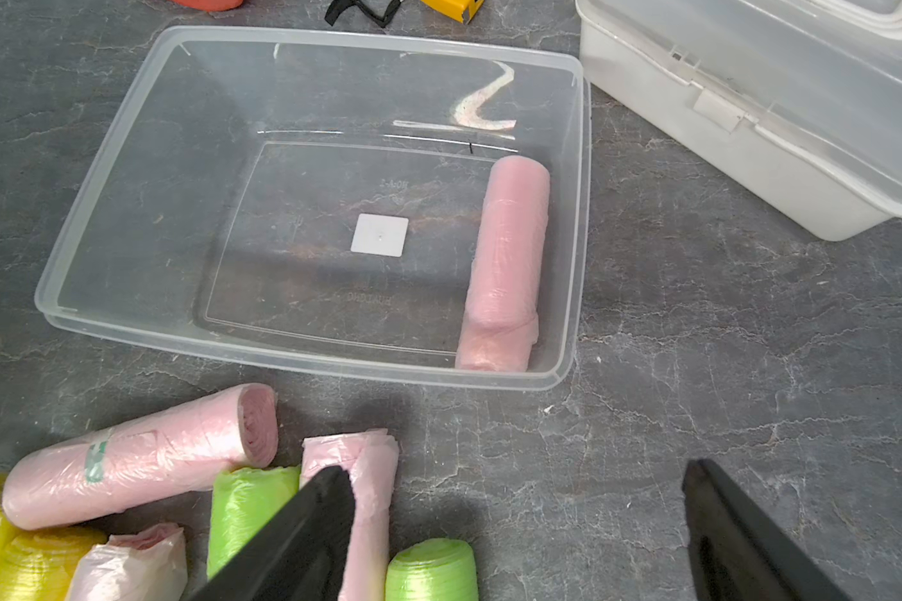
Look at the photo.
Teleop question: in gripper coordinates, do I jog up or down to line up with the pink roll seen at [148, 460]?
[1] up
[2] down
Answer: [2]
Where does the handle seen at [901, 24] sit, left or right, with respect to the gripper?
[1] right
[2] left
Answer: [1]
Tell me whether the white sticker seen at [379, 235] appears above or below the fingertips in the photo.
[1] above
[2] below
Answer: [1]
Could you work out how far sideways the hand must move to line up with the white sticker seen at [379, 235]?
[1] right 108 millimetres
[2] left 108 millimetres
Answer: [2]
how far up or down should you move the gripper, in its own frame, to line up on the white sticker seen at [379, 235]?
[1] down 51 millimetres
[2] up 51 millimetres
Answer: [1]
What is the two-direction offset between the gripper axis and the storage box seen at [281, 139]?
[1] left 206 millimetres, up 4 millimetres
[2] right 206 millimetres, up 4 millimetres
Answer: [1]
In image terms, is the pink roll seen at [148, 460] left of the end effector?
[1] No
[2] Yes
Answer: [2]
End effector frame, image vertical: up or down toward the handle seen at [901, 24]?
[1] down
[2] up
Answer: [2]
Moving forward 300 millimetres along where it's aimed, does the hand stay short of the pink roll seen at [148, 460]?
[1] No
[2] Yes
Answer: [1]
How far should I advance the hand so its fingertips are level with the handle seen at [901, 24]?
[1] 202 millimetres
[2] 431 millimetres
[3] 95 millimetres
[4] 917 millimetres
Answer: [1]
